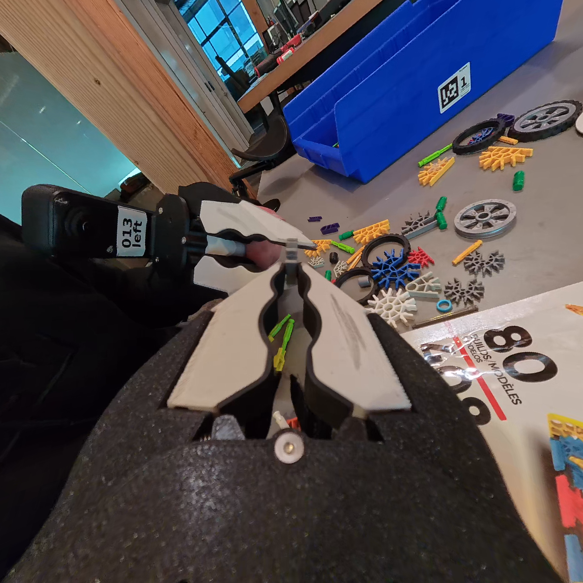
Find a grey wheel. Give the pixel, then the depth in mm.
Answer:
[484, 217], 196 mm

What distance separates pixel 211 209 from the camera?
0.187m

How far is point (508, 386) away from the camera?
4.80 inches

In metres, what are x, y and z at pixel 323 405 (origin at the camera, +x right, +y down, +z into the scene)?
(0.009, 0.034, 0.072)

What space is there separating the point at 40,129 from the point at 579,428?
3220mm

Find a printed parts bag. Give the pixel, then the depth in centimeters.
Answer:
(505, 363), 12.9 centimeters

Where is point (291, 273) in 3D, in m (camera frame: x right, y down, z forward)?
(0.000, -0.011, 0.140)

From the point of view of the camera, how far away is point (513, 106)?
0.845 feet

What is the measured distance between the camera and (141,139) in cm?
61.8

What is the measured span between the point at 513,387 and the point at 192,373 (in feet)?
0.489

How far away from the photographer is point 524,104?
0.251m

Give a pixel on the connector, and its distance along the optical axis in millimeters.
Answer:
(292, 252), 143 millimeters

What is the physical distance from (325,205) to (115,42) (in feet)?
1.963

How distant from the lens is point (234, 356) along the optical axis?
0.077m

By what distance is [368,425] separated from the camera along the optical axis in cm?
6.1

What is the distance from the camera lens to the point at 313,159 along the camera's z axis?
39.1 centimetres

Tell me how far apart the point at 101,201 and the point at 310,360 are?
19.2 centimetres

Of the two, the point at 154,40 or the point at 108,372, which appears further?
the point at 154,40

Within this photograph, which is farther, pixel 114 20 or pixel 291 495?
pixel 114 20

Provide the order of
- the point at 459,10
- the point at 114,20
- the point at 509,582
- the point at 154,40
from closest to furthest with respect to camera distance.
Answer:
the point at 509,582 → the point at 459,10 → the point at 114,20 → the point at 154,40
